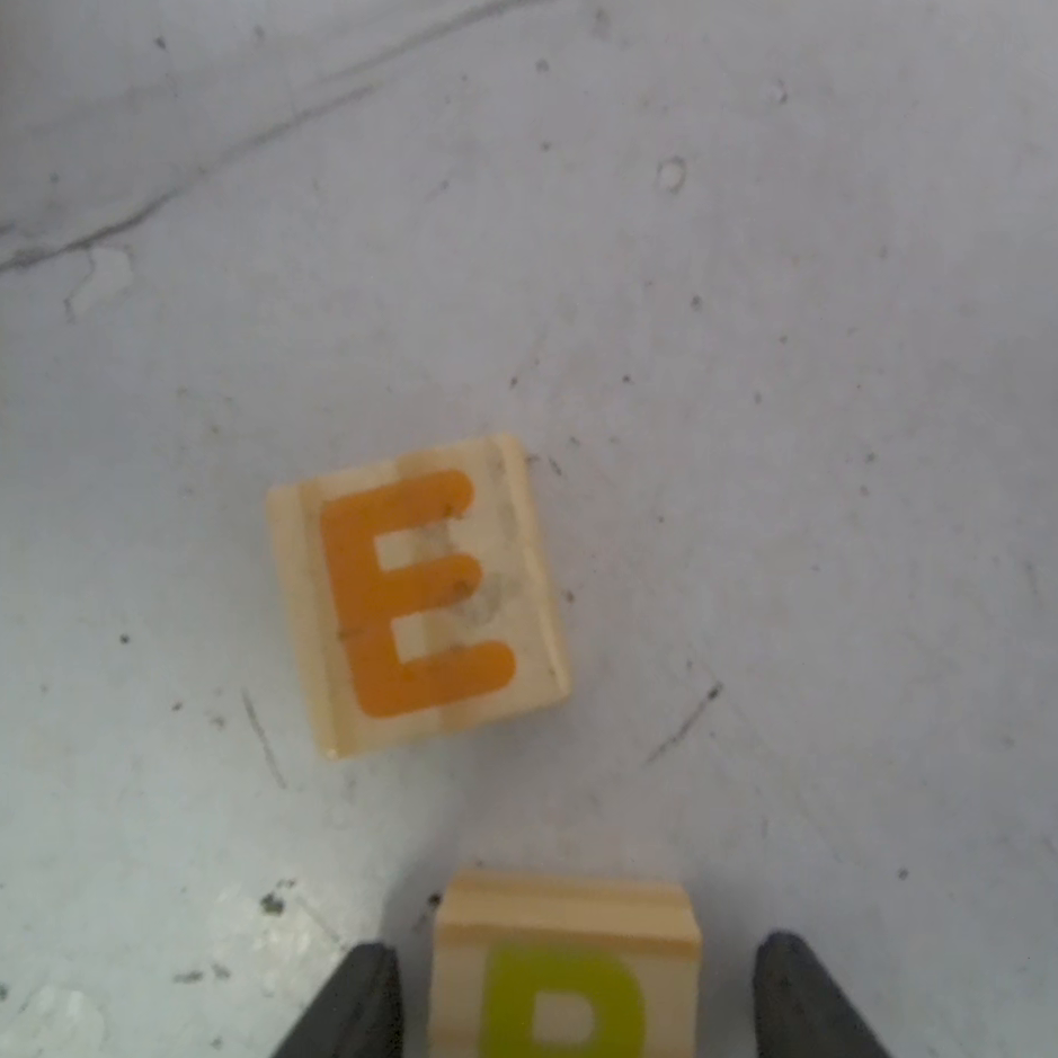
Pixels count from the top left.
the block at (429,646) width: 0.029 m
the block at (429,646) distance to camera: 0.085 m
